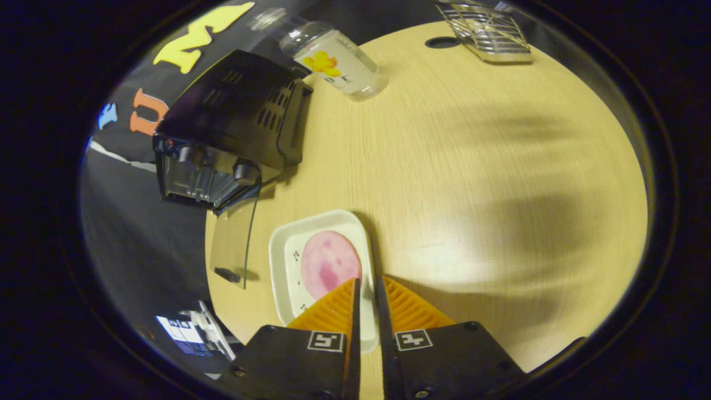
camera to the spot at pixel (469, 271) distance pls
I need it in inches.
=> 3.9 inches
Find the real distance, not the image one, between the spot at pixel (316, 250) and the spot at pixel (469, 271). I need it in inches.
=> 5.2 inches
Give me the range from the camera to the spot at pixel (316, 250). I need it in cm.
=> 17.1 centimeters
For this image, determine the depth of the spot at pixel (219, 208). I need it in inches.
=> 15.1 inches
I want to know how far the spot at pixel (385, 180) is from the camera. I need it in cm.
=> 15.6 centimeters
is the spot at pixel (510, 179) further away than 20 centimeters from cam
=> no
